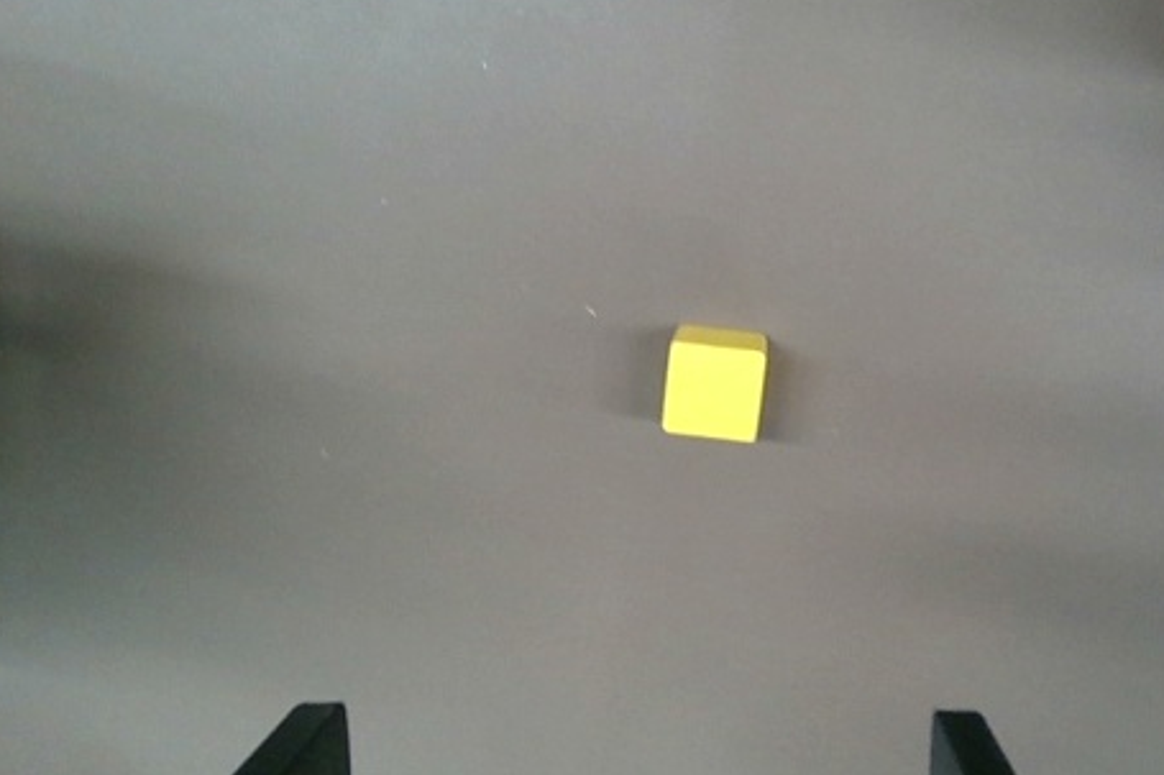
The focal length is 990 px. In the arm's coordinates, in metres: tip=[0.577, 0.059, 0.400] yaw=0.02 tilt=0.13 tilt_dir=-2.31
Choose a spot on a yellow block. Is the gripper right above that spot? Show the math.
Yellow block: at (715, 384)
Where the gripper would land: (751, 341)
Offset right in the image ≈ -0.018 m
Offset up in the image ≈ -0.021 m
Image right, in the arm's axes = (cos(yaw), sin(yaw)) = (cos(0.02), sin(0.02)) = (1.000, 0.020)
Image up, in the arm's axes = (-sin(yaw), cos(yaw)) = (-0.020, 1.000)
Move = offset right × image right + offset up × image up = -0.018 × (1.000, 0.020) + (-0.021) × (-0.020, 1.000) = (-0.018, -0.021) m
New position = tip + move = (0.577, 0.059) + (-0.018, -0.021) = (0.559, 0.038) m
Length of the move = √((-0.018)² + (-0.021)²) = 0.028 m
Lined up (within 0.02 m)? 0.028 ≥ 0.02, so no
